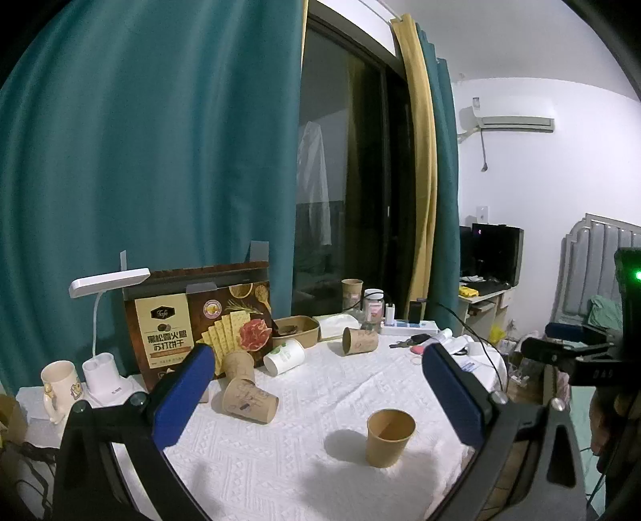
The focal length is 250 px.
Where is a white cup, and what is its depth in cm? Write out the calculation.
Location: (288, 355)
Edge pixels: (278, 345), (290, 368)
Apparent size = √((290 - 278)² + (368 - 345)²) = 26 px
Actual size ≈ 6.1 cm
Distance = focal length × actual size / apparent size = 250 × 6.1 / 26 = 58.7 cm
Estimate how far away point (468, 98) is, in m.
1.640
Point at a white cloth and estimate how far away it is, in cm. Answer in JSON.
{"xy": [312, 172], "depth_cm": 144.9}
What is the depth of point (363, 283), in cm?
141.9
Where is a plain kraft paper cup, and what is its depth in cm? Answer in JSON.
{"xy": [390, 427], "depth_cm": 31.8}
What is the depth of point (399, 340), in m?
0.720
